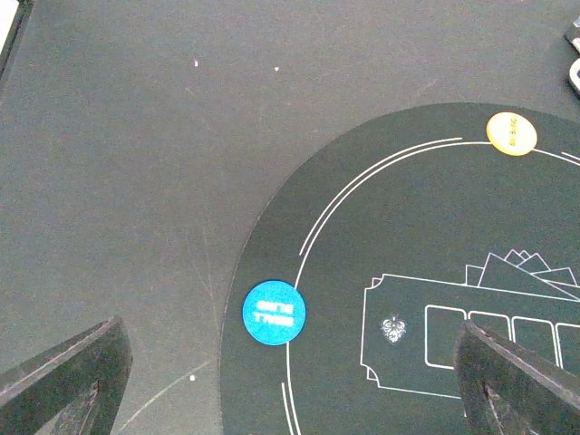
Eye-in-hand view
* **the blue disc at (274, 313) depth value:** 27.5 cm.
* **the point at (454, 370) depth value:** 26.7 cm.
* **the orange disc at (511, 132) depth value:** 35.2 cm.
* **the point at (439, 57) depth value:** 39.3 cm.
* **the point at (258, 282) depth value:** 28.6 cm.
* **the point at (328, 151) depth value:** 33.7 cm.
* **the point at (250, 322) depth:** 27.1 cm.
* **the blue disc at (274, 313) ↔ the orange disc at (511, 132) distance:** 29.3 cm.
